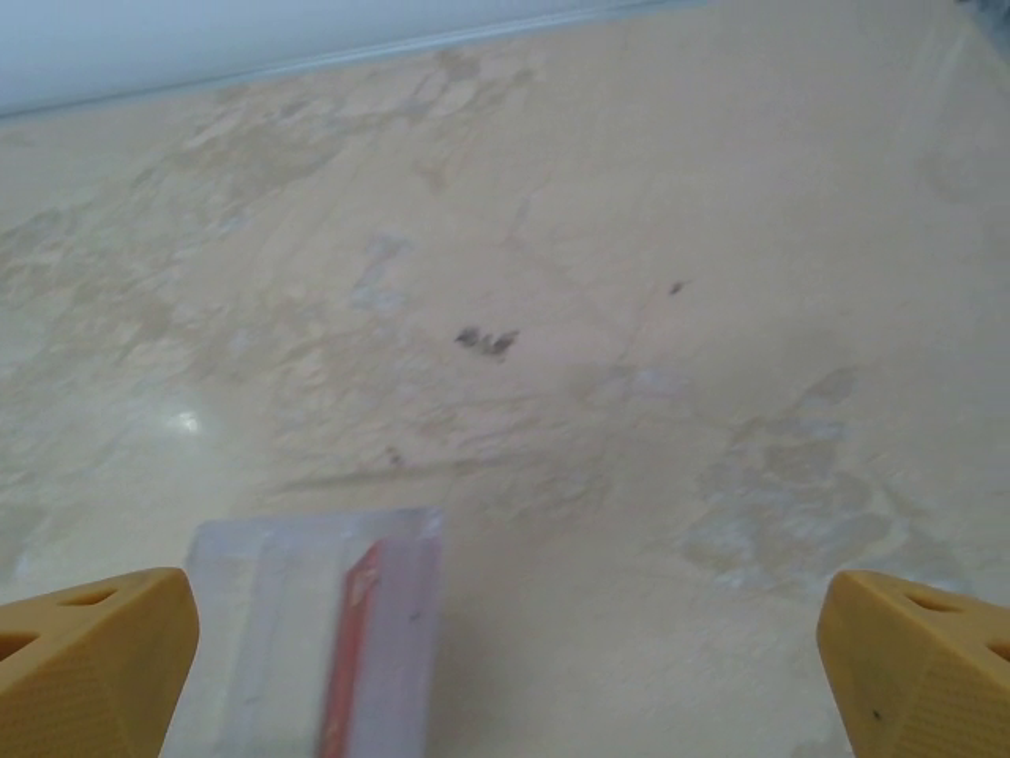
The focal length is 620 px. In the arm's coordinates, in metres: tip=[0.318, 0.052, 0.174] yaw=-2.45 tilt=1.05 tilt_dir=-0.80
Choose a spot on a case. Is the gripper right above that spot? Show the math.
Case: pixel (269, 632)
Spot straight below the gripper: (569, 705)
Gap right in the picture ≈ -0.122 m
Gap up in the picture ≈ 0.027 m
Picture right, in the arm's axes = (cos(yaw), sin(yaw)) = (cos(-2.45), sin(-2.45)) = (-0.770, -0.638)
Picture up, in the arm's axes = (-sin(yaw), cos(yaw)) = (0.638, -0.770)
Move = gap right * picture right + gap up * picture up = -0.122 * (-0.770, -0.638) + 0.027 * (0.638, -0.770) = (0.111, 0.057) m
Target = tip + move = (0.318, 0.052) + (0.111, 0.057) = (0.429, 0.109) m
Distance to move = sqrt(0.111^2 + 0.057^2) = 0.125 m
Lined up (within 0.02 m)? 0.125 >= 0.02, so no
